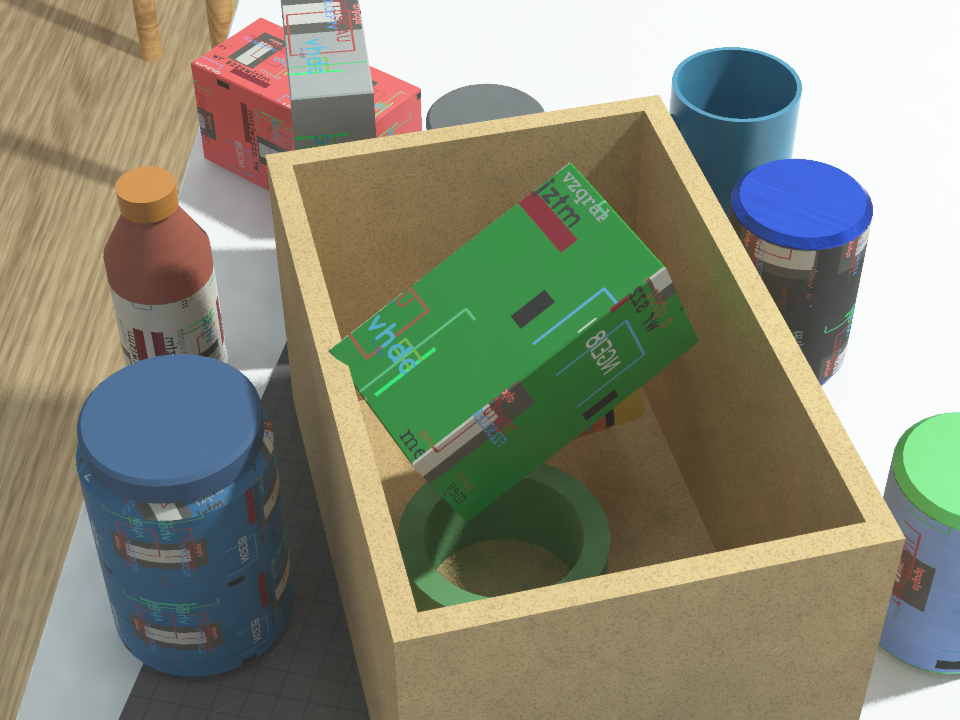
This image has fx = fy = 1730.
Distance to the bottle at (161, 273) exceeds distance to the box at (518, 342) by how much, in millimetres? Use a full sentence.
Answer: The offset in depth of the bottle at (161, 273) relative to the box at (518, 342) is 169 millimeters.
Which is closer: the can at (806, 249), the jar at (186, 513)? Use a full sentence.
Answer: Between the can at (806, 249) and the jar at (186, 513), the one more in the foreground is the jar.
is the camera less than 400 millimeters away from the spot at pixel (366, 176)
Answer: no
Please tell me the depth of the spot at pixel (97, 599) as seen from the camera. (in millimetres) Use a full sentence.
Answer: The estimated depth of the spot at pixel (97, 599) from the camera is 861 millimeters.
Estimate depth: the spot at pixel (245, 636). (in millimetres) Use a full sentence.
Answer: Relative to the camera, the spot at pixel (245, 636) sits at a depth of 809 millimeters.
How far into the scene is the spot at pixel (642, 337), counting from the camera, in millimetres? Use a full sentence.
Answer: The spot at pixel (642, 337) appears at a camera distance of 740 millimeters.
